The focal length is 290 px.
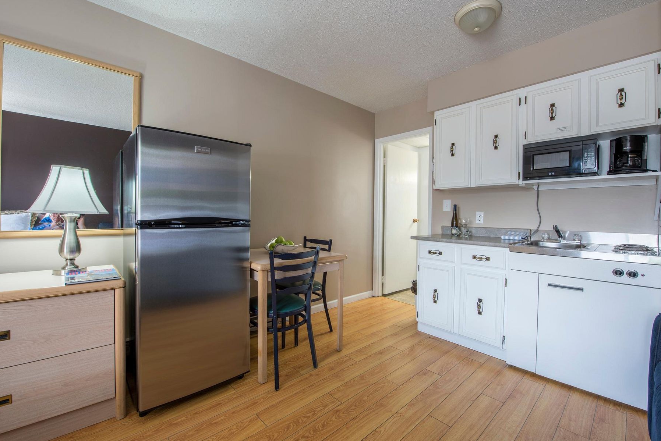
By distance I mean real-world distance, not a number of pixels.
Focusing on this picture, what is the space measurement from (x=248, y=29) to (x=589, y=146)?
2.70 m

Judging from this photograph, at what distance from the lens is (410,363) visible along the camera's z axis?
2256 mm

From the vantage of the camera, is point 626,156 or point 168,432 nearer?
point 168,432

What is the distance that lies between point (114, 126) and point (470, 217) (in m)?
3.25

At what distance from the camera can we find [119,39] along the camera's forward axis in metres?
2.08

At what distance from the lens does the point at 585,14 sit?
202cm

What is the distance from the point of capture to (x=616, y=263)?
1.74 metres

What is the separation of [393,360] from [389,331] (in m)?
0.55

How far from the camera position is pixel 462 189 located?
305 centimetres

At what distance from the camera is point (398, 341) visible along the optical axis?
264cm

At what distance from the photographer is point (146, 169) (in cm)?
159

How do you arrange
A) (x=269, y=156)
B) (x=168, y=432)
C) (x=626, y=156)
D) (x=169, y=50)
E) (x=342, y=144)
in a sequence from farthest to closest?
(x=342, y=144) > (x=269, y=156) > (x=169, y=50) > (x=626, y=156) > (x=168, y=432)

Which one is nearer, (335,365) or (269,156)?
(335,365)

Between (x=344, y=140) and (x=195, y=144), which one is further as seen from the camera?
(x=344, y=140)

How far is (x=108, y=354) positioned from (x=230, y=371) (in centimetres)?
72

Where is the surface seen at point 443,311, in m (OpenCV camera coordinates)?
(1.05, 0.84, 2.65)

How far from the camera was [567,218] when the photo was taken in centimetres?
236

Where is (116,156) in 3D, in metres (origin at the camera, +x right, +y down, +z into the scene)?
(-1.54, -0.46, 2.07)

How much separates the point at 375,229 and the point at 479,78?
214 centimetres

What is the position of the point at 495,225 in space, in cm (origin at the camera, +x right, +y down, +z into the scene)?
(164, 5, 281)

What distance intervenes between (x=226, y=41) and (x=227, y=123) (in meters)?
0.67

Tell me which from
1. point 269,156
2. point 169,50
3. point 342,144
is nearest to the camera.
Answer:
point 169,50

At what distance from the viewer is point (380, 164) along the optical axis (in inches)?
157
